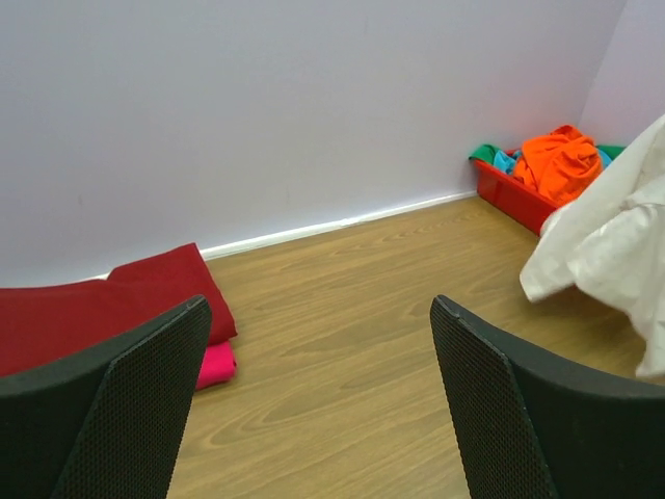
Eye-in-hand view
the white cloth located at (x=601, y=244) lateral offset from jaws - 11.7 inches right
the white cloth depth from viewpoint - 17.4 inches
